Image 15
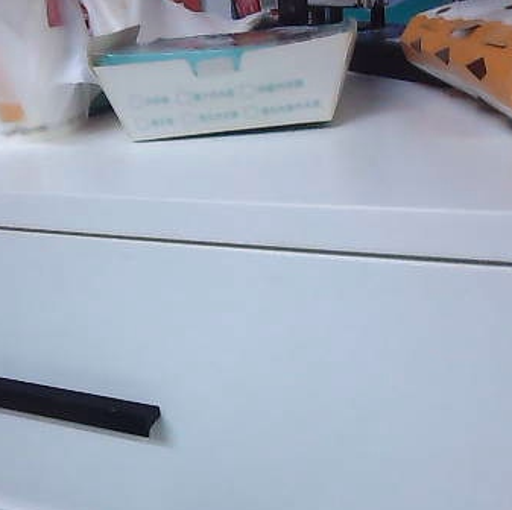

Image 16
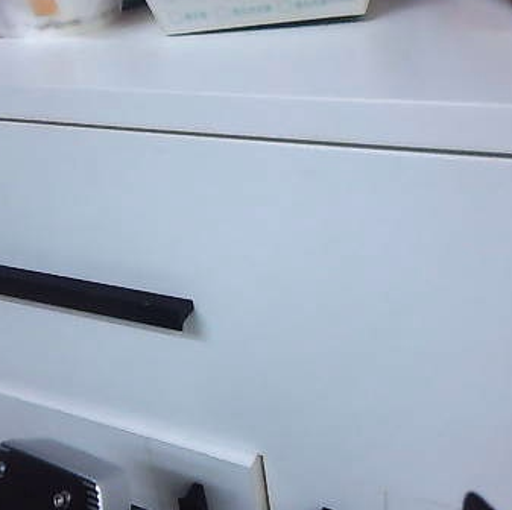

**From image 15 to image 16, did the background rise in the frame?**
yes

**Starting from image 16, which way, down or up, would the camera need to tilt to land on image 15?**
up

